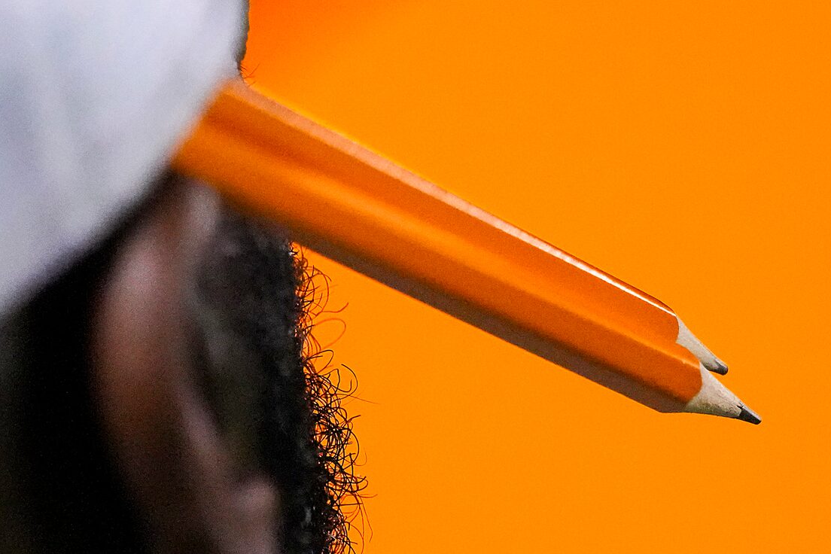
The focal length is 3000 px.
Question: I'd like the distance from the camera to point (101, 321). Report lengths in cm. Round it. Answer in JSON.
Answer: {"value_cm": 35}

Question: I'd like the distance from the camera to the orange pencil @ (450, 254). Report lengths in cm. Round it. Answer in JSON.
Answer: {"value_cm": 38}

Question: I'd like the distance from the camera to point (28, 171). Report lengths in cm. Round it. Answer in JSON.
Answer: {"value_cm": 34}

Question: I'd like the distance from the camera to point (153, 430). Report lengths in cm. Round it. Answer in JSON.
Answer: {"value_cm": 34}

